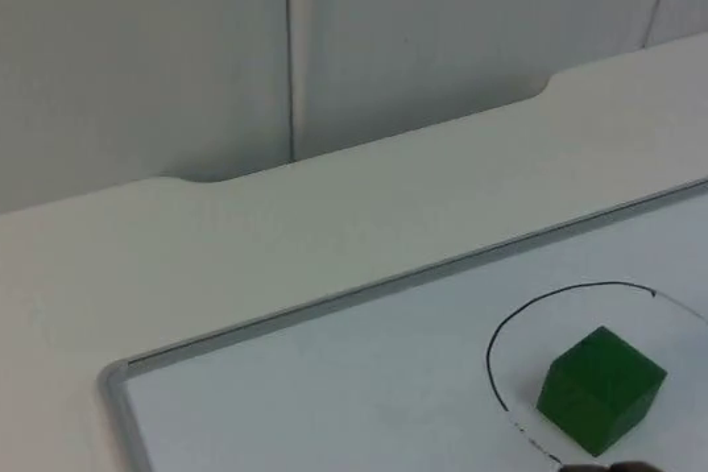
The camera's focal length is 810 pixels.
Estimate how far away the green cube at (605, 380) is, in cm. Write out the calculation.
True size ≈ 6.8 cm
Edge pixels: (564, 430), (634, 347)
Size in pixels = √((634 - 564)² + (430 - 347)²) = 109 px
Depth = focal length · true size / size in pixels = 810 · 6.8 / 109 = 50.5 cm
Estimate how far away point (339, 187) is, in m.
0.71
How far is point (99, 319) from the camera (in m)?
0.60
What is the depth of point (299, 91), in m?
0.73
